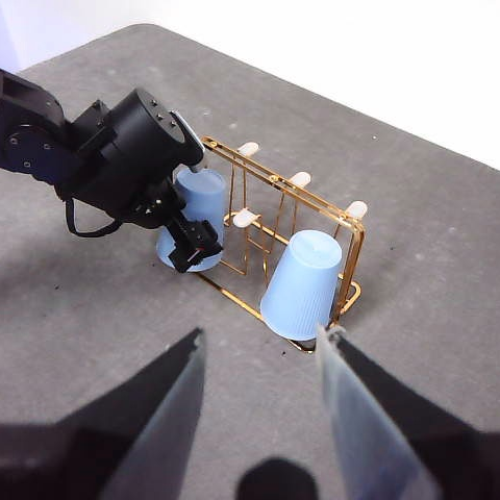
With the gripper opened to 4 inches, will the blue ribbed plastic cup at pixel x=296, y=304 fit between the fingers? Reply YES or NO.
YES
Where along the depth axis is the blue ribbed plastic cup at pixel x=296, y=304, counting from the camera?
19 inches
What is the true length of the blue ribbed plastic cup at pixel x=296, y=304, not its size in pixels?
5 inches
